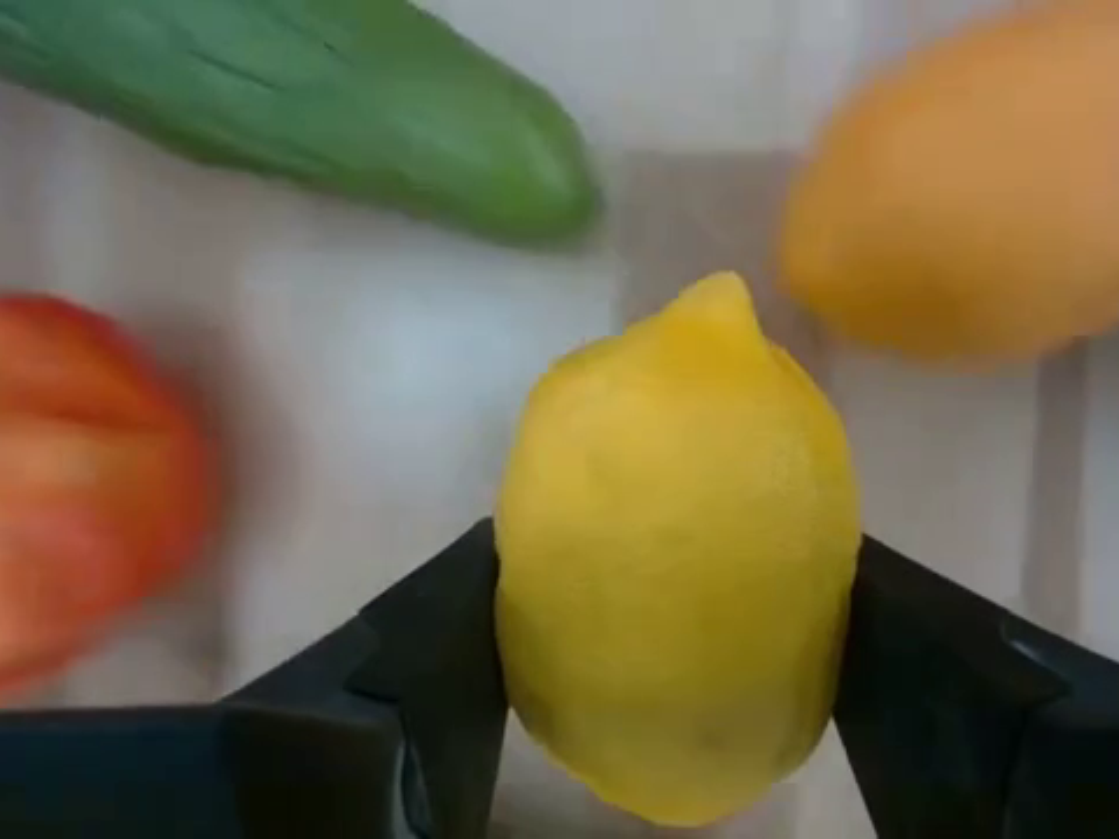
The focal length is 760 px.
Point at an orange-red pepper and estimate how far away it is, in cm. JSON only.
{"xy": [1, 504], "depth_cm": 12.3}
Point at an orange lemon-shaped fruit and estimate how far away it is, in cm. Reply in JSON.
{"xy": [1040, 173], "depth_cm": 11.5}
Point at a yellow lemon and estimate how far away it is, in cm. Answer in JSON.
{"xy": [681, 548], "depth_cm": 8.3}
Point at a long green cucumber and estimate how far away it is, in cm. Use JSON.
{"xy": [283, 85], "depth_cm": 13.8}
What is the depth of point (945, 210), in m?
0.119
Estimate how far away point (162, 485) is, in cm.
14.4
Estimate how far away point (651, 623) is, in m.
0.084
